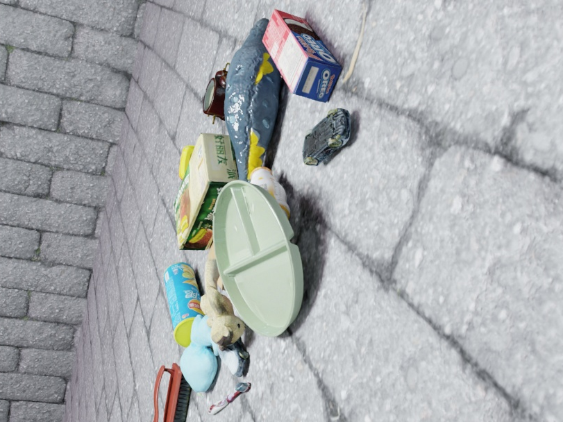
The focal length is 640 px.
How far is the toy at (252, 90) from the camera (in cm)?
107.3
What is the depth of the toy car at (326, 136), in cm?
82.8
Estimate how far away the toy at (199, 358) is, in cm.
117.6
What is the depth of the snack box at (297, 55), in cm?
93.3
